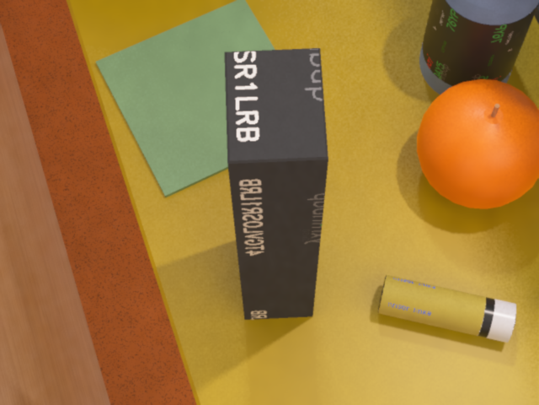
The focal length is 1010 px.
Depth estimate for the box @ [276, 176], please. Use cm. About 38.3 centimeters from the camera.
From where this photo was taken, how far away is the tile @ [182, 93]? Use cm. 60.2 centimeters, roughly.
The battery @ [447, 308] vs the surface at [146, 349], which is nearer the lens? The battery @ [447, 308], I think.
